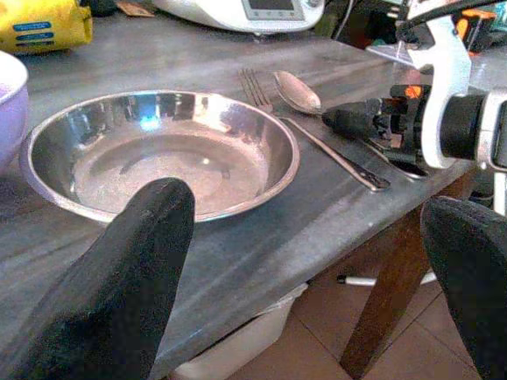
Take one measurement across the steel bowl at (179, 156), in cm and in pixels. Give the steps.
True size ≈ 15.7 cm
Endpoints: (20, 159), (298, 154)
Apparent size = √((298 - 20)² + (159 - 154)²) = 278 px
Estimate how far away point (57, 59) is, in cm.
38.0
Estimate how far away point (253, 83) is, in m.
0.407
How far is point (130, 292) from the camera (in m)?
0.063
